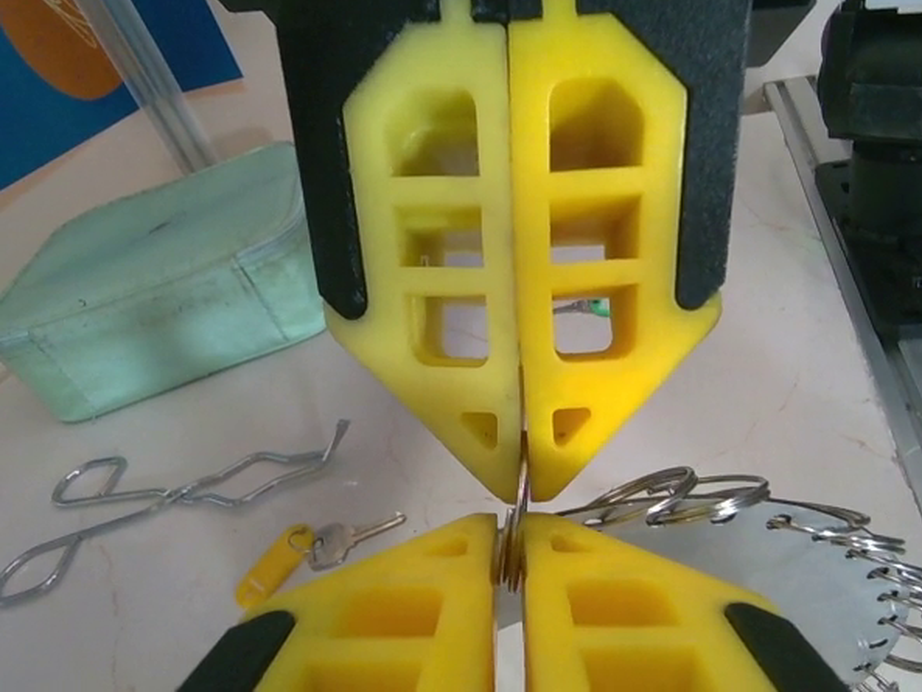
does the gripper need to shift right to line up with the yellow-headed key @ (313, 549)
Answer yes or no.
No

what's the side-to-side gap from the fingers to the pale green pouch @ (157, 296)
Left by 24.9 cm

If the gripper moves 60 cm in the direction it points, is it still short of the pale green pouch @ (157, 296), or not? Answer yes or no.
No

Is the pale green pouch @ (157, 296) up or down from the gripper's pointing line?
Down

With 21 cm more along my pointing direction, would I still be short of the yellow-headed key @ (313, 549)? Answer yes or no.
No

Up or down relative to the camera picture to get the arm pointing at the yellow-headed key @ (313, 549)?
Down

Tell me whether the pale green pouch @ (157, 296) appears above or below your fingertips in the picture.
Above

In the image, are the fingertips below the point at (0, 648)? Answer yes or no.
No

